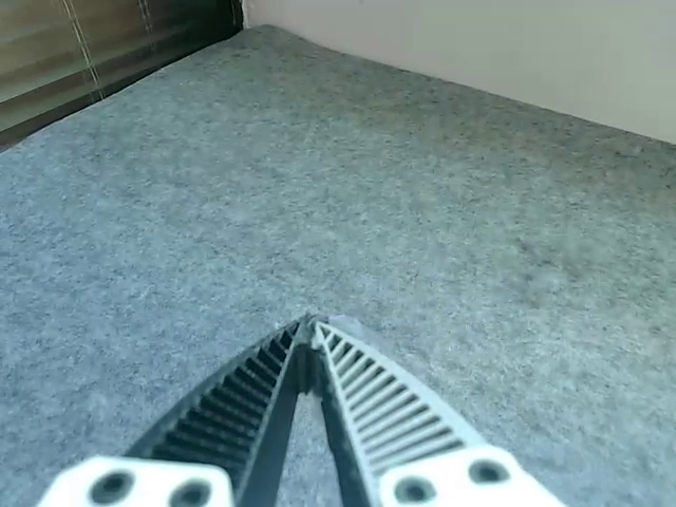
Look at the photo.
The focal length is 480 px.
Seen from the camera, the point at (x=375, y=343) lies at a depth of 26.8 centimeters.
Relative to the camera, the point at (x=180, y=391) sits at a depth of 25.1 centimeters.
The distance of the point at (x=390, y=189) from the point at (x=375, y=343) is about 13.9 centimeters.
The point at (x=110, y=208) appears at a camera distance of 35.5 centimeters.
